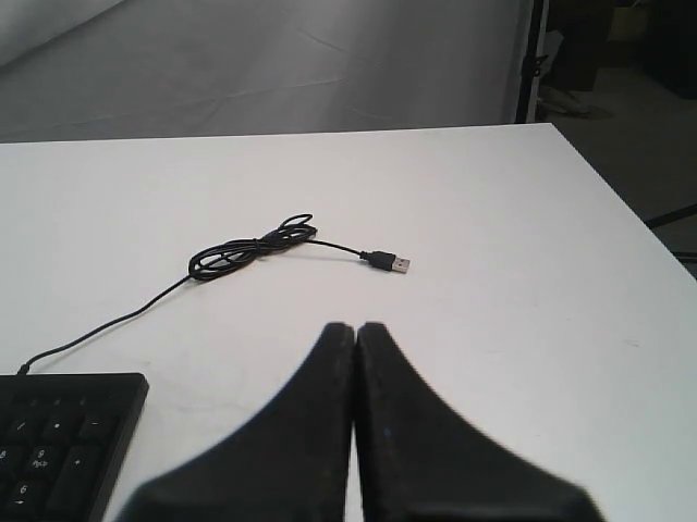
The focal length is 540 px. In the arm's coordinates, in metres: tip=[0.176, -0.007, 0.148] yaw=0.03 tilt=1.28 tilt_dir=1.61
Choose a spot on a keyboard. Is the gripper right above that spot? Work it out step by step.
Keyboard: pixel (66, 424)
Where the gripper would land: below the image
Gap right in the image ~ -0.151 m
Gap up in the image ~ 0.094 m
Image right, in the arm's axes = (cos(yaw), sin(yaw)) = (cos(0.03), sin(0.03)) = (1.000, 0.030)
Image up, in the arm's axes = (-sin(yaw), cos(yaw)) = (-0.030, 1.000)
Move = gap right * image right + gap up * image up = -0.151 * (1.000, 0.030) + 0.094 * (-0.030, 1.000) = (-0.154, 0.089) m
Goal = tip + move = (0.176, -0.007) + (-0.154, 0.089) = (0.022, 0.082) m
Length of the move = sqrt((-0.154)**2 + 0.089**2) = 0.178 m
Lined up (within 0.02 m)? 0.178 >= 0.02, so no
